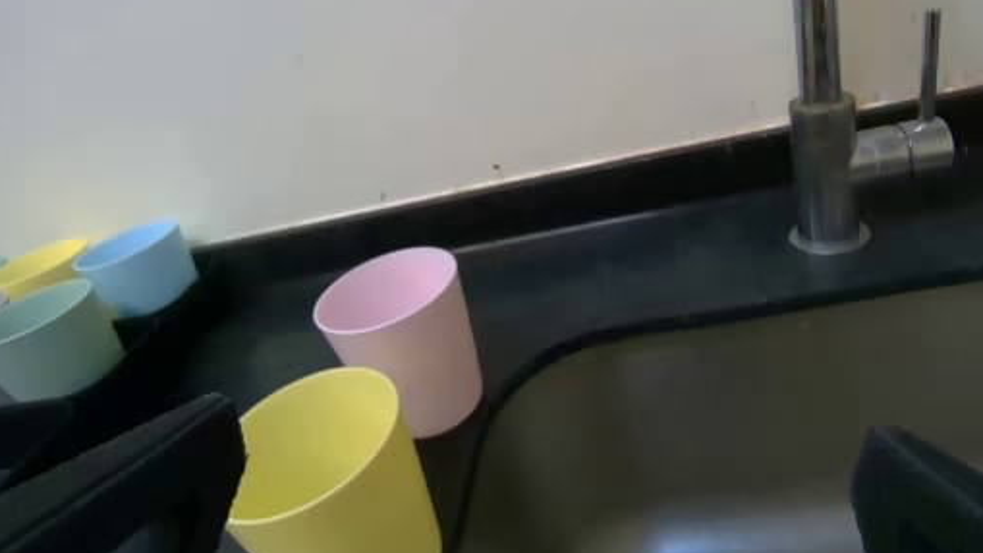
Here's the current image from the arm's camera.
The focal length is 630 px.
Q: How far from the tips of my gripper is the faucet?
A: Approx. 327 millimetres
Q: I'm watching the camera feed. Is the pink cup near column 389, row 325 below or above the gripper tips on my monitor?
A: Above
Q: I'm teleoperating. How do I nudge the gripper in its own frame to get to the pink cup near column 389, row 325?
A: 77 millimetres left, 105 millimetres down, 166 millimetres forward
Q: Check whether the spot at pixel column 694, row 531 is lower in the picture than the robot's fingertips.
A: Yes
